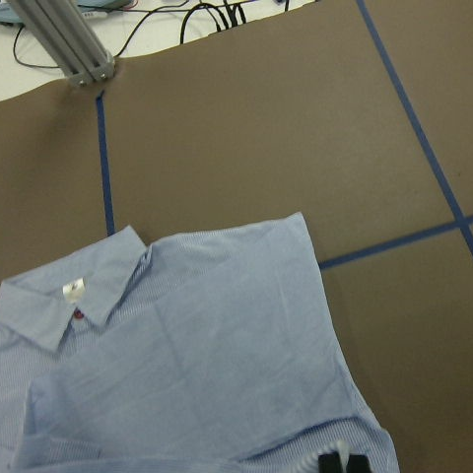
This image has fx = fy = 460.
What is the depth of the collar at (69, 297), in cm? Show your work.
True span ≈ 15.7 cm
Edges: (7, 325), (134, 270)
Apparent span = √((134 - 7)² + (325 - 270)²) = 138 px
Distance = focal length × true span / apparent span = 460 × 15.7 / 138 = 52.3 cm
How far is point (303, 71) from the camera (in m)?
0.622
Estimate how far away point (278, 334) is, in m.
0.471
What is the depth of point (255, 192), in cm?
55.1
